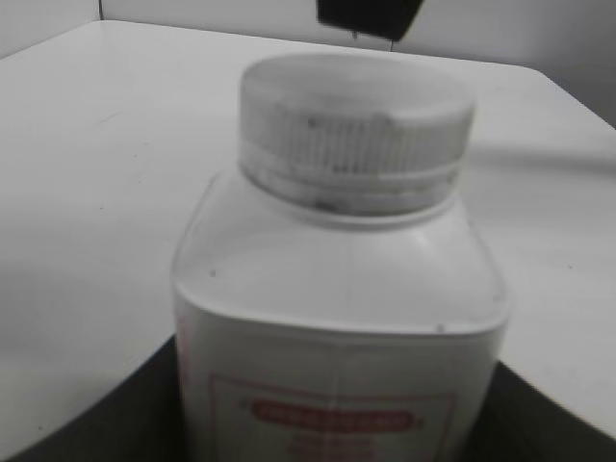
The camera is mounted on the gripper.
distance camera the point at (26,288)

8.0 inches

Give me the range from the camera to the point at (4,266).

8.4 inches

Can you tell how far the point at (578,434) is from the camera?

2.8 inches

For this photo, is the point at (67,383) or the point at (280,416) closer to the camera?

the point at (280,416)

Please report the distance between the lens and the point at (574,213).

11.9 inches

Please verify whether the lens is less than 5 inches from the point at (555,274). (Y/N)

N

